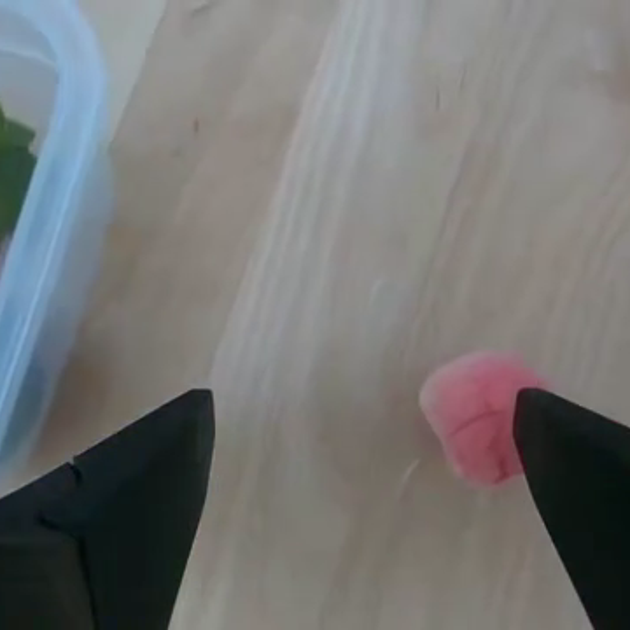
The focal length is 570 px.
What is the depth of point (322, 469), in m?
0.143
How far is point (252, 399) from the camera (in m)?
0.146
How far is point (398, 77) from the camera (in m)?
0.159
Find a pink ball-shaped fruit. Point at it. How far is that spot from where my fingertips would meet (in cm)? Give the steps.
Where the fingertips would meet: pixel (370, 419), depth: about 11.0 cm
Pink ball-shaped fruit: pixel (466, 399), depth: about 12.2 cm
Forward = object depth - fingertip depth = 12.2 - 11.0 = 1.2 cm
Right of the fingertips: about 2.2 cm
Down from the fingertips: about -0.2 cm
Distance = sqrt(forward^2 + right^2 + down^2) = sqrt(1.2^2 + 2.2^2 + (-0.2)^2) = 2.5 cm
